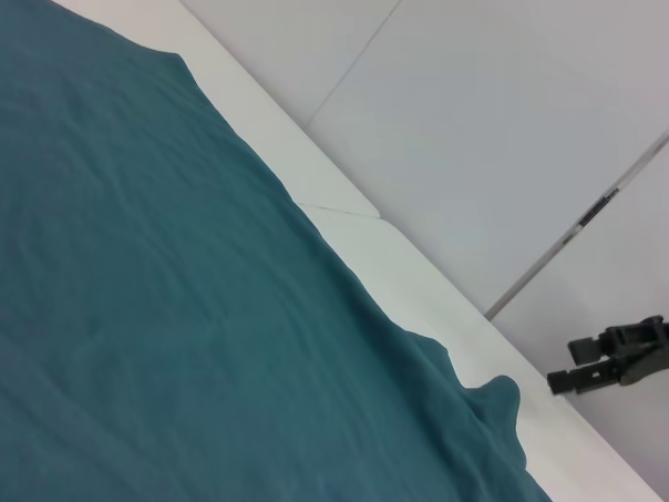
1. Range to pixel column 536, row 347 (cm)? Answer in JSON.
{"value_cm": 80.2}
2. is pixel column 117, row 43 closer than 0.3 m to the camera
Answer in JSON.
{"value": false}
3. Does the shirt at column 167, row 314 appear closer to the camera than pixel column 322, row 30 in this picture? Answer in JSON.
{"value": true}
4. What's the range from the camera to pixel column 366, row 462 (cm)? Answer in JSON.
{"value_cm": 40.1}
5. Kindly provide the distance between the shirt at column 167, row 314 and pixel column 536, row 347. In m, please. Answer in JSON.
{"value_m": 0.540}
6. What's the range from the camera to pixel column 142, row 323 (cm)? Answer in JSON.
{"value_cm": 36.2}
